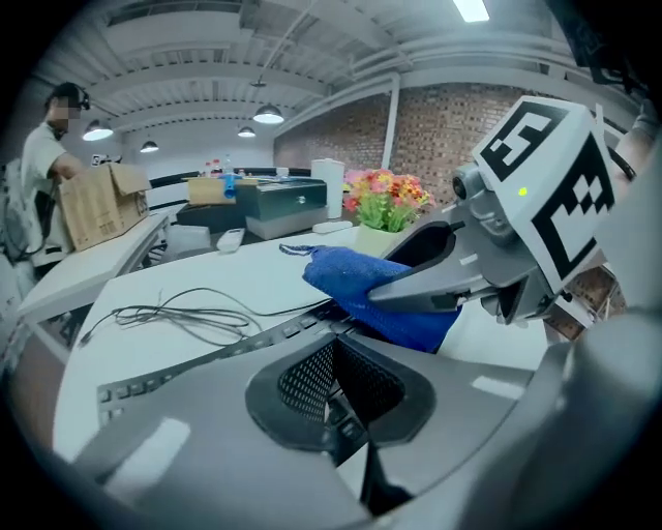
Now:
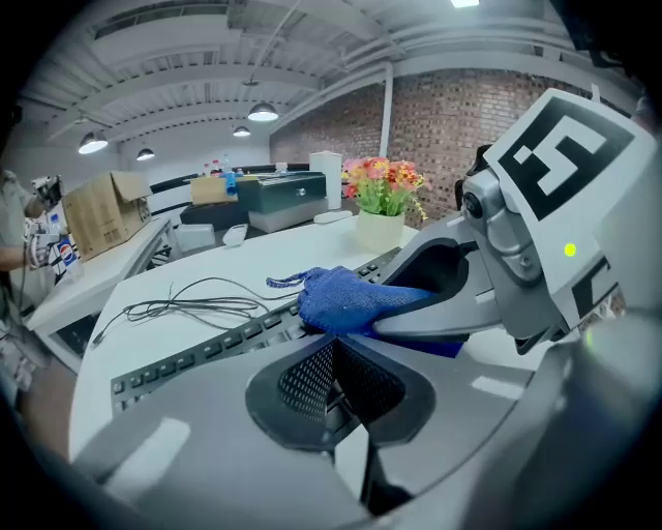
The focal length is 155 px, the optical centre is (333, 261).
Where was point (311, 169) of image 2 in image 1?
[313, 176]
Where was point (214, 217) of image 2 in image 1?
[211, 219]
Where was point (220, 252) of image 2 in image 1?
[214, 257]
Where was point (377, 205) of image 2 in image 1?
[378, 219]
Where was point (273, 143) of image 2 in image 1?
[277, 146]
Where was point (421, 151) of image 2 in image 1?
[423, 163]
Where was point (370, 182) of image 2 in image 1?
[373, 196]
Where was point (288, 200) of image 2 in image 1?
[286, 207]
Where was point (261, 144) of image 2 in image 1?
[265, 146]
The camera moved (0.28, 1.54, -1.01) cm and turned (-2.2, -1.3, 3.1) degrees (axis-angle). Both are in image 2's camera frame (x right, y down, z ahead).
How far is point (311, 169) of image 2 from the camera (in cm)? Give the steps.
In image 1: (313, 176)
Lens distortion: too large to triangulate
Estimated depth ≈ 57.7 cm
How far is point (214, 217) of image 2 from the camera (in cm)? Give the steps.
In image 1: (211, 219)
Lens distortion: too large to triangulate
Estimated depth ≈ 39.0 cm
